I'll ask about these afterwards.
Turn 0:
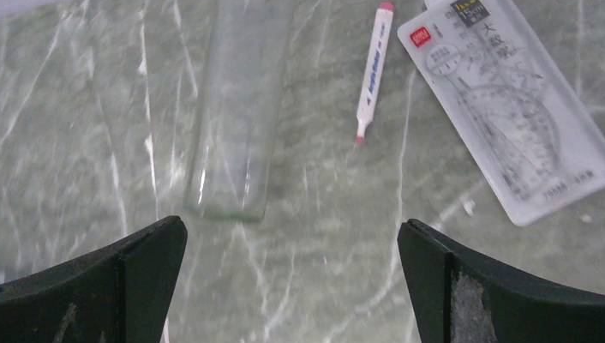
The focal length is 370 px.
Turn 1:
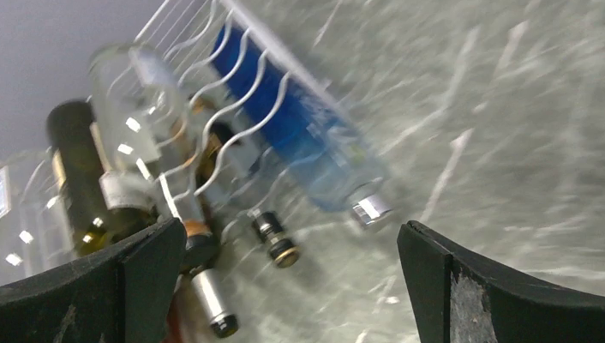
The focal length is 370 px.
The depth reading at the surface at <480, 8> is 38.2cm.
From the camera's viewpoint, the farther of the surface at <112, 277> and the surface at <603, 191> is the surface at <603, 191>.
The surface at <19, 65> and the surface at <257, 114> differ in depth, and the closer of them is the surface at <257, 114>.
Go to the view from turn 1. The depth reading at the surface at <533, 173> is 31.3cm.
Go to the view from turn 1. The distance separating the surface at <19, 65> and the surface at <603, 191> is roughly 69.0cm.
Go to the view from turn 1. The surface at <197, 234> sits 28.5cm from the camera.
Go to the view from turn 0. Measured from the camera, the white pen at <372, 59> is 29.1cm away.
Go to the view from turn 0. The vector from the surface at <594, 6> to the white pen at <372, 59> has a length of 16.0cm.
